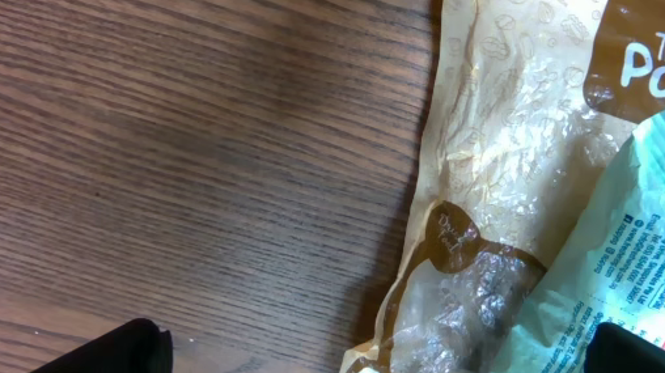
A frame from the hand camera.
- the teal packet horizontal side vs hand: right
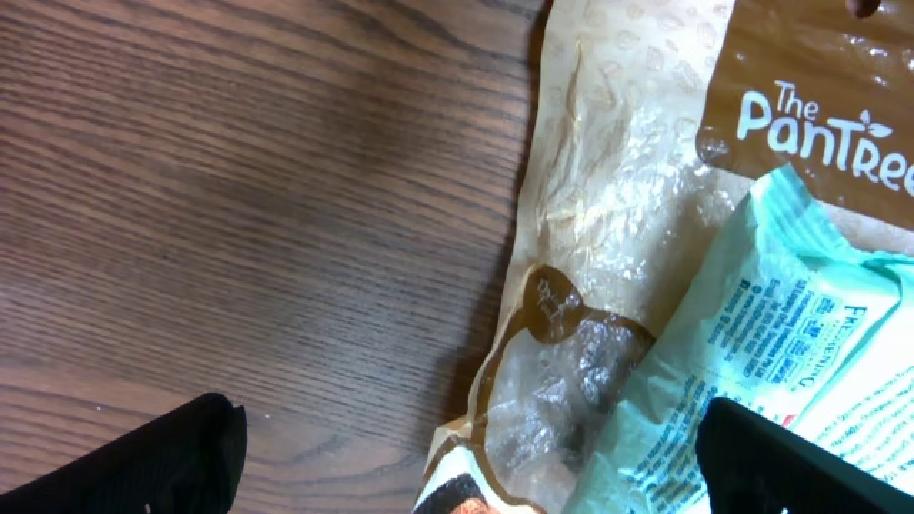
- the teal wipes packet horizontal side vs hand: right
